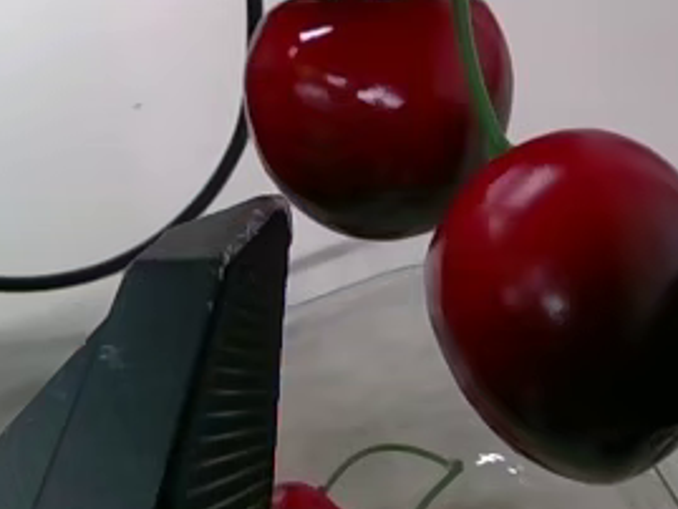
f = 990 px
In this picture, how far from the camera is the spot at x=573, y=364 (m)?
around 0.083 metres
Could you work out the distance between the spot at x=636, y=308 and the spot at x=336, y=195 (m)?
around 0.036 metres
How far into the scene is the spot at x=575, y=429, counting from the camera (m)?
around 0.085 metres
